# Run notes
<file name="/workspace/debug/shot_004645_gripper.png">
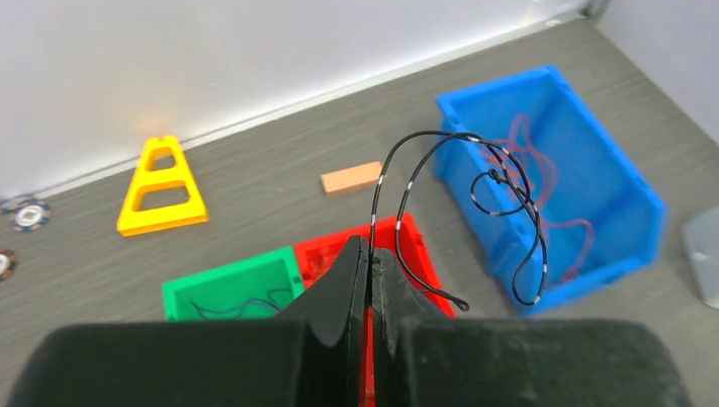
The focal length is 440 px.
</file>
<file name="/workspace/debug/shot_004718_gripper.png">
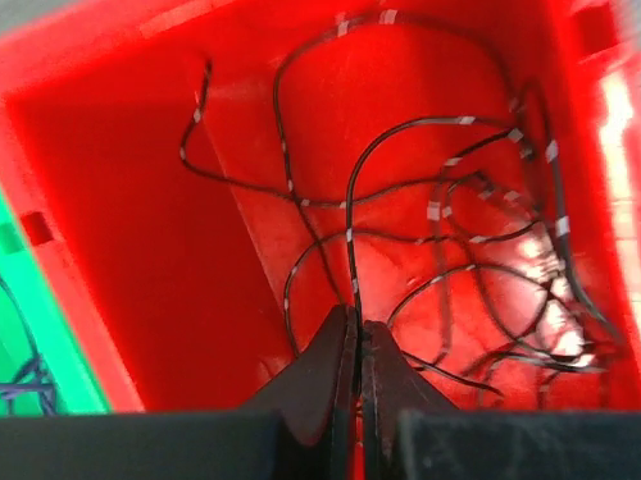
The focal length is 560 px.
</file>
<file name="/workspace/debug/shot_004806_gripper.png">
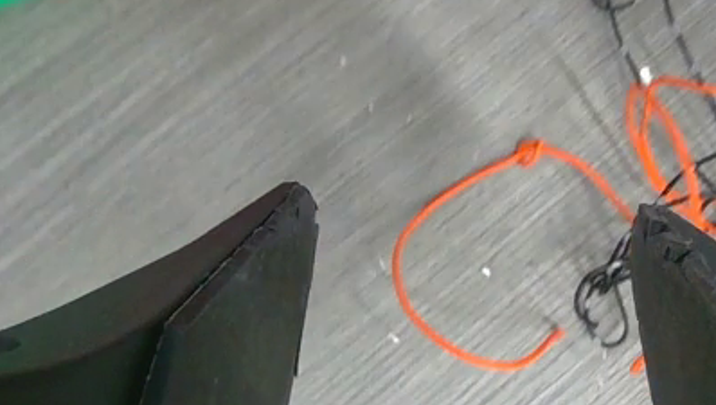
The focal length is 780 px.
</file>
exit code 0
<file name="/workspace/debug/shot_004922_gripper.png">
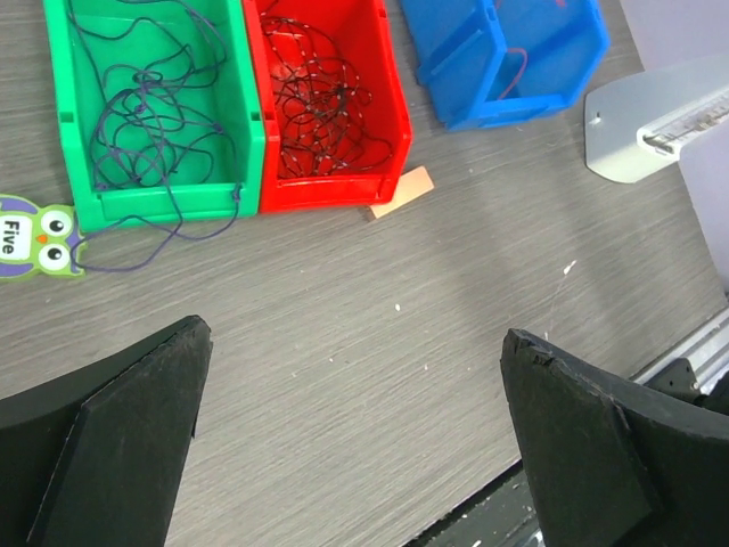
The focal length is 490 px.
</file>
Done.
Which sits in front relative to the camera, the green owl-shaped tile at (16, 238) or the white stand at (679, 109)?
the green owl-shaped tile
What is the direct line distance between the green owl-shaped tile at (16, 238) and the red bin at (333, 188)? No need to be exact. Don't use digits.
two hundred nineteen millimetres
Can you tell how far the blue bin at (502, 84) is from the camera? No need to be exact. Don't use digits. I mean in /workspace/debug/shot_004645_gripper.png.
four hundred seventy-five millimetres
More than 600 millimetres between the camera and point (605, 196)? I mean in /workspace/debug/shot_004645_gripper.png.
no
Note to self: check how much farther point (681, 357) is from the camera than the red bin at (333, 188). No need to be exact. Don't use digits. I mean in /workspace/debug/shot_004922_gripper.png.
two hundred thirty millimetres
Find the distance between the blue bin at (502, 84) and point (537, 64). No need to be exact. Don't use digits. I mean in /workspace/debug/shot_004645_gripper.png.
two hundred twenty-one millimetres
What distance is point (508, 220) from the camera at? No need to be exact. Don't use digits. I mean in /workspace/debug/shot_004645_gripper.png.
four hundred four millimetres
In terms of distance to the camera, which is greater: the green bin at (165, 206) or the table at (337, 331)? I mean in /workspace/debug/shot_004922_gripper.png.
the table
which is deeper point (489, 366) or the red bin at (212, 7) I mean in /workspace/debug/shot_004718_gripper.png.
point (489, 366)
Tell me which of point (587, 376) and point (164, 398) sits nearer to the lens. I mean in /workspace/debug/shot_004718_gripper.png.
point (164, 398)
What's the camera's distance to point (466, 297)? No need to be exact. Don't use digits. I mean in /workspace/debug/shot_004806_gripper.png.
two hundred forty-five millimetres
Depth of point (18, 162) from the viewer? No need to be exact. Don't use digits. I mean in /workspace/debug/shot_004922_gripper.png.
three hundred thirty-six millimetres
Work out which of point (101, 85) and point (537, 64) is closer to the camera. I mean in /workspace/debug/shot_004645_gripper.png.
point (101, 85)
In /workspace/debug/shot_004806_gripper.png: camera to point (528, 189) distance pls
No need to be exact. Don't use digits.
two hundred forty-one millimetres
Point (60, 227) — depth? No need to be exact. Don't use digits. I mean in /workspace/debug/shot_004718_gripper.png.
one hundred seventeen millimetres
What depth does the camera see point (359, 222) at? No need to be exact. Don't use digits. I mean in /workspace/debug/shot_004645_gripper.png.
five hundred eighteen millimetres
